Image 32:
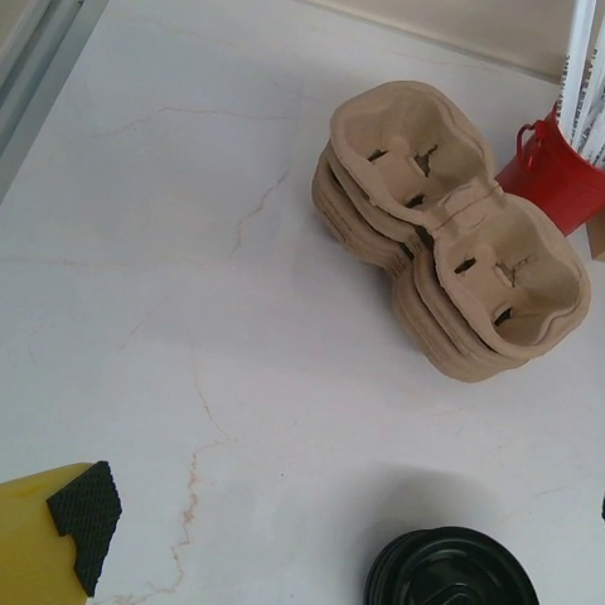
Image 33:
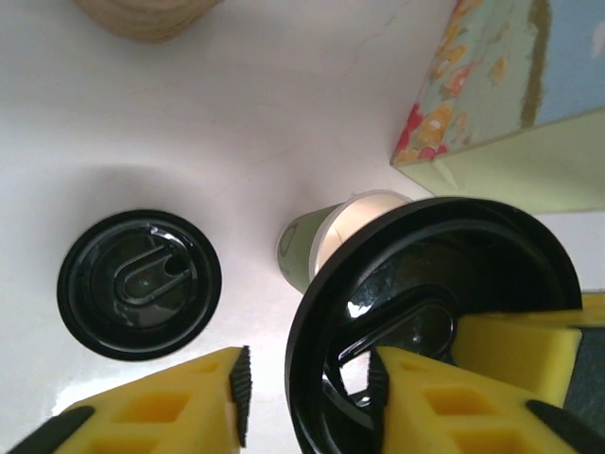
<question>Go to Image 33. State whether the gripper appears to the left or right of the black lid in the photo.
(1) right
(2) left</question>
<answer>(1) right</answer>
